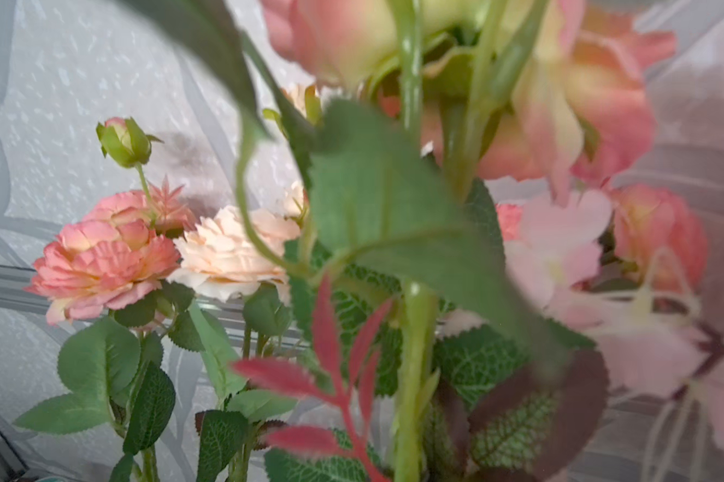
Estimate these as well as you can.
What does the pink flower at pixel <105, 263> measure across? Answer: approx. 5.2 centimetres
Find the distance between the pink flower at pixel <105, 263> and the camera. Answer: approx. 20.2 centimetres
